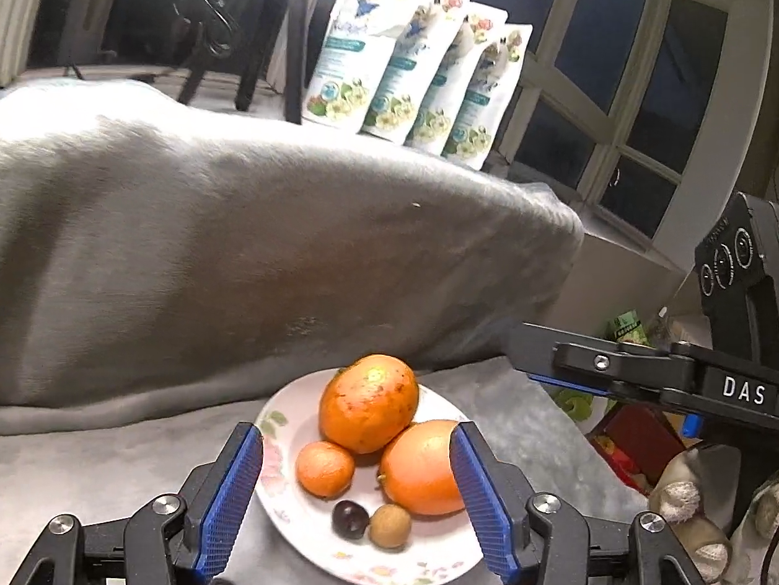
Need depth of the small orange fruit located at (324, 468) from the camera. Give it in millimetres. Looking through the camera, the small orange fruit located at (324, 468) is about 220 millimetres away.
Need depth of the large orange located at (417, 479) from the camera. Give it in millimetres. Looking through the camera, the large orange located at (417, 479) is about 214 millimetres away.
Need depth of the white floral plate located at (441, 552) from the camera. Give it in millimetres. Looking through the camera, the white floral plate located at (441, 552) is about 206 millimetres away.
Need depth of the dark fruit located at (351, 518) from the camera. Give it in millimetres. Looking through the camera, the dark fruit located at (351, 518) is about 207 millimetres away.
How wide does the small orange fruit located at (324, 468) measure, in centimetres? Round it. The physical width of the small orange fruit located at (324, 468) comes out to 4 centimetres.
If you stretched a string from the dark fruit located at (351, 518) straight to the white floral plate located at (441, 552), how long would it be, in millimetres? The distance separating the dark fruit located at (351, 518) and the white floral plate located at (441, 552) is roughly 63 millimetres.
